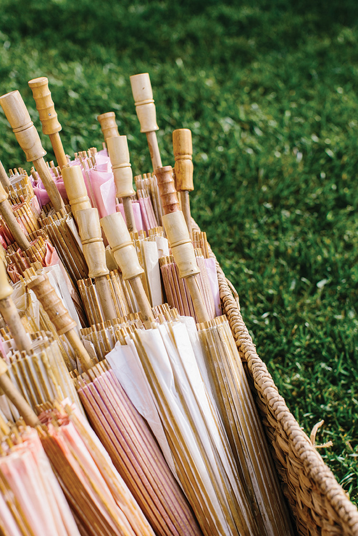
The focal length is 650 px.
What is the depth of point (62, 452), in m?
0.674
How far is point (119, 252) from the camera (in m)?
0.754
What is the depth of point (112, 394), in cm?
74.2
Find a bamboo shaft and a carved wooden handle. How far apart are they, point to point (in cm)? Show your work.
Bamboo shaft: at (49, 184), depth ≈ 88.5 cm
Carved wooden handle: at (92, 242), depth ≈ 76.6 cm
Difference across the image ≈ 11.1 cm
Depth difference = 88.5 − 76.6 = 11.9 cm
Straight-line distance = √(difference across the image² + depth difference²) = √(11.1² + 11.9²) = 16.3 cm
